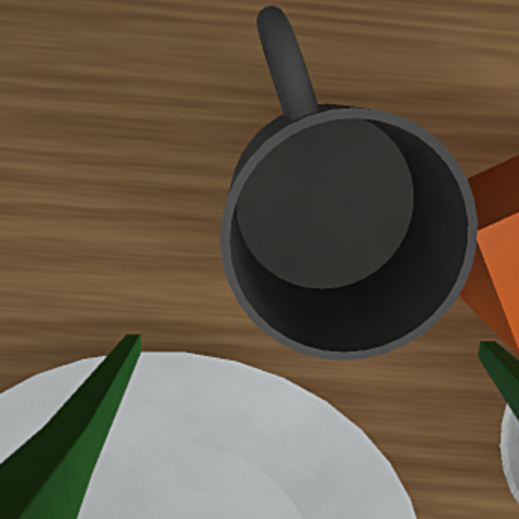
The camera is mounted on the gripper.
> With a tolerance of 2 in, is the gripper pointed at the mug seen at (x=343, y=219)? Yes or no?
yes
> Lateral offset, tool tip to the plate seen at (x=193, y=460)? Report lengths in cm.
5 cm left, roughly.
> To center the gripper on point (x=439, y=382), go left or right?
Should be right.
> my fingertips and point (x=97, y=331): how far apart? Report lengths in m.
Close to 0.18 m.
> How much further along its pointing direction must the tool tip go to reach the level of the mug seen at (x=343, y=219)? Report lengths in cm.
Something like 15 cm.
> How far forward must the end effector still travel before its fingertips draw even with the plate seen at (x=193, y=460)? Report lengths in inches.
Roughly 6 in.
